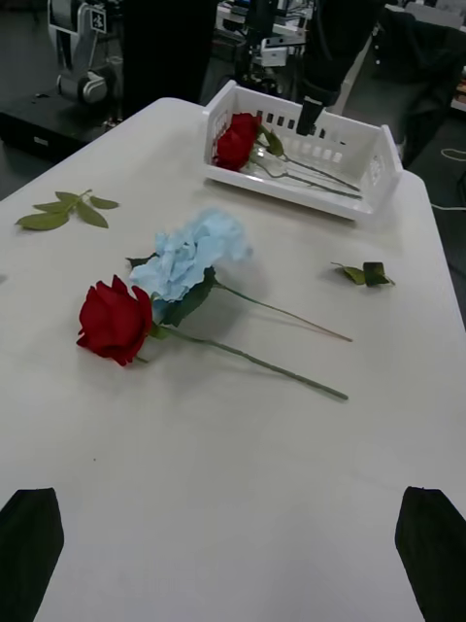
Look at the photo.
[INFO] farther of the spot at (44, 428) and the spot at (270, 129): The spot at (270, 129)
[INFO] range to the spot at (95, 135): 205.4 cm
[INFO] distance the spot at (116, 165) to the spot at (38, 225): 23.5 cm
[INFO] the spot at (363, 328) distance from lens: 52.7 cm
[INFO] the spot at (217, 243) or the spot at (116, 165) in front: The spot at (217, 243)
[INFO] the spot at (44, 428) ↔ the spot at (270, 129) distance: 78.3 cm
